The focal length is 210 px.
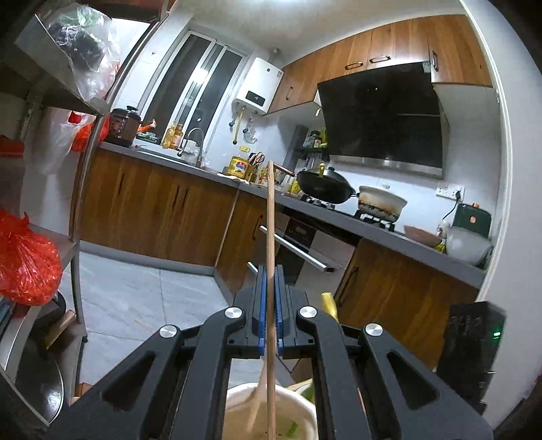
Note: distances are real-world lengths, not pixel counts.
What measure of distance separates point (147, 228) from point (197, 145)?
37.43 inches

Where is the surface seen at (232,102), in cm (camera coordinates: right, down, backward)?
(-35.8, -119.9, -181.1)

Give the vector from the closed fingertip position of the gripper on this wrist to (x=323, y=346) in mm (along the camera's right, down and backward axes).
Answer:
(19, 7, 71)

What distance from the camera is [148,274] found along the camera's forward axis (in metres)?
1.265

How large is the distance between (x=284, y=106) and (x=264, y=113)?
0.332 metres

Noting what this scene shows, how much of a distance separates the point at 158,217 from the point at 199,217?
0.995 ft

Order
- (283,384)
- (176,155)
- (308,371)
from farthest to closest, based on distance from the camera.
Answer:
(176,155)
(283,384)
(308,371)

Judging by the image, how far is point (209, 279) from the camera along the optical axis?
1584 millimetres

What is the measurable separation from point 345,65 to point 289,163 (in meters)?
1.087

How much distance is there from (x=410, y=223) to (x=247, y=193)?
105.2 centimetres

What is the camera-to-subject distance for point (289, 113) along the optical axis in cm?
169.1

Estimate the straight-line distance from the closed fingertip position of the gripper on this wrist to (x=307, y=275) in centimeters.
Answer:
71.3

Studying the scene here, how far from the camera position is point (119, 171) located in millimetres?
1080

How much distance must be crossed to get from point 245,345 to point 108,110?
69.8 centimetres

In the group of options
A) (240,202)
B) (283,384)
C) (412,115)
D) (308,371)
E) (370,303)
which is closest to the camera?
(370,303)

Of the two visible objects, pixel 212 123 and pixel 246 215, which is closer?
pixel 246 215

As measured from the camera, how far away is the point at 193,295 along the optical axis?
50.72 inches

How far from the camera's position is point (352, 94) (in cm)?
108.6

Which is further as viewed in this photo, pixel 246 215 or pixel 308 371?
pixel 246 215

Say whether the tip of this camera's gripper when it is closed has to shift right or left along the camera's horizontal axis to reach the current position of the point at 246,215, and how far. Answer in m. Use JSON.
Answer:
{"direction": "left", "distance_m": 0.146}

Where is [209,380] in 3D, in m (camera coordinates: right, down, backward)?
(-0.017, 0.045, -0.045)

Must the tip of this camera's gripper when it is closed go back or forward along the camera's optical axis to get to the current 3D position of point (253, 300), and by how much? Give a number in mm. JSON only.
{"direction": "back", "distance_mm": 42}

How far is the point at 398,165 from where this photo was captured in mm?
1046

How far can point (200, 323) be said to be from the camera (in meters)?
1.044

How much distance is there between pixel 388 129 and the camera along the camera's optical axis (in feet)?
3.268

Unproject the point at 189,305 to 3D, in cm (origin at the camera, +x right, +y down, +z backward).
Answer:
(-49.1, 51.7, -116.0)

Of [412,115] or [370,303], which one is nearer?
[370,303]
